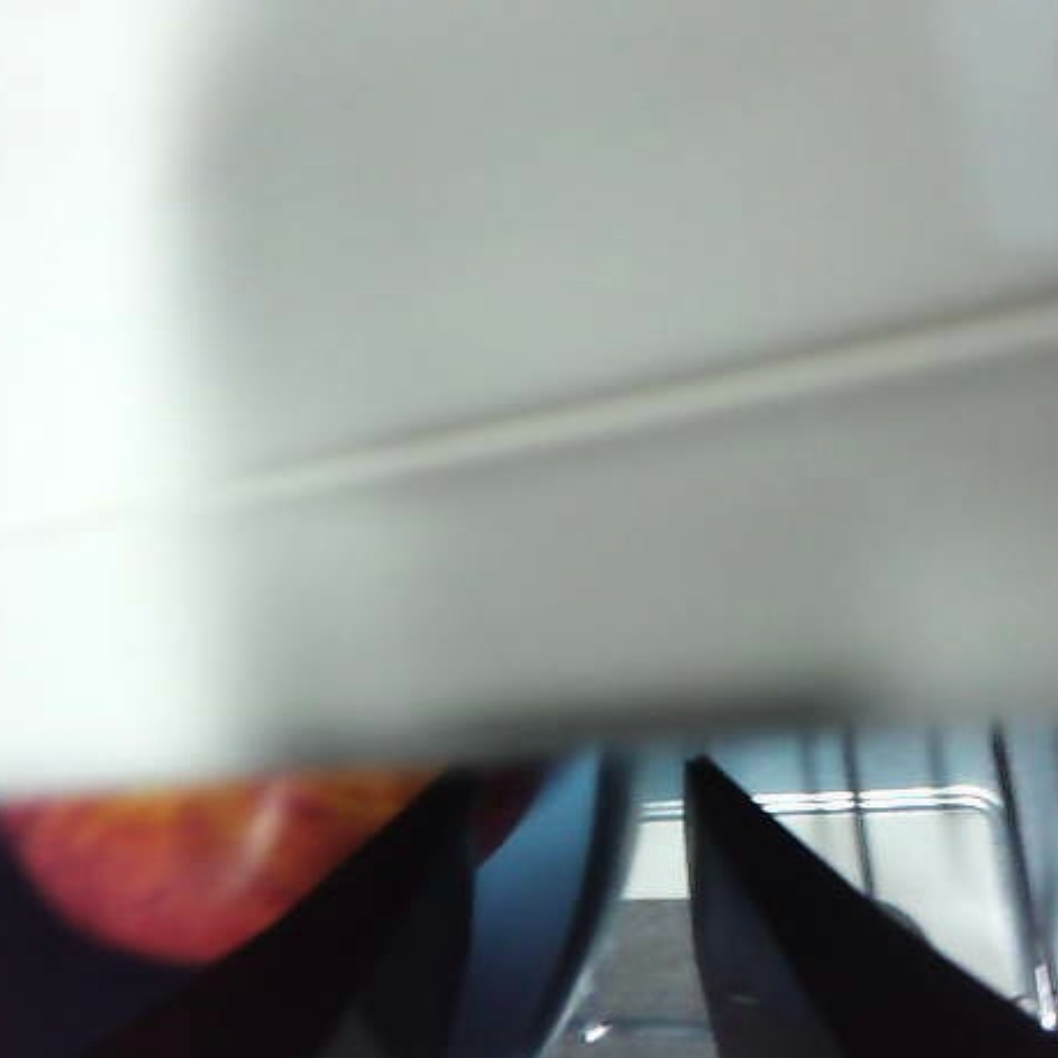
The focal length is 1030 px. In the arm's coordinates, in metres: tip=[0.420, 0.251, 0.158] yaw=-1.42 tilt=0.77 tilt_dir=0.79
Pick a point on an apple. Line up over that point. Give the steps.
Apple: pixel (214, 861)
Where the gripper would land: (852, 794)
Error right in the image ≈ -0.045 m
Error up in the image ≈ -0.008 m
Image right, in the arm's axes = (cos(yaw), sin(yaw)) = (cos(-1.42), sin(-1.42)) = (0.150, -0.989)
Image up, in the arm's axes = (-sin(yaw), cos(yaw)) = (0.989, 0.150)
Move = error right · image right + error up · image up = -0.045 · (0.150, -0.989) + (-0.008) · (0.989, 0.150) = (-0.015, 0.043) m
New position = tip + move = (0.420, 0.251) + (-0.015, 0.043) = (0.405, 0.294) m
Length of the move = √((-0.015)² + 0.043²) = 0.046 m
Lined up before moving (within 0.02 m)? 0.046 ≥ 0.02, so no
